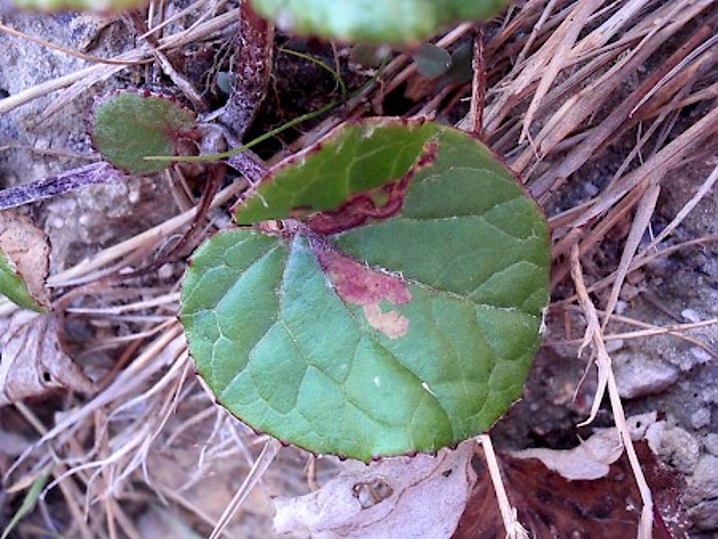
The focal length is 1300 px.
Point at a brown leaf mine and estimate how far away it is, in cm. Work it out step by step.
Location: (367, 291)
Edges: (318, 249), (407, 326)
Apparent size = sqrt((407 - 318)**2 + (326 - 249)**2) = 118 px
Physical size ~ 1.6 cm
Distance = focal length * physical size / apparent size = 1300 * 1.6 / 118 = 17.6 cm
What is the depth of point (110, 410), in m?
0.225
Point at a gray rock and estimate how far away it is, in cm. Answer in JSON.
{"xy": [643, 375], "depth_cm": 19.6}
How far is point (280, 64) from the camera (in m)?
0.197
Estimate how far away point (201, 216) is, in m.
0.199
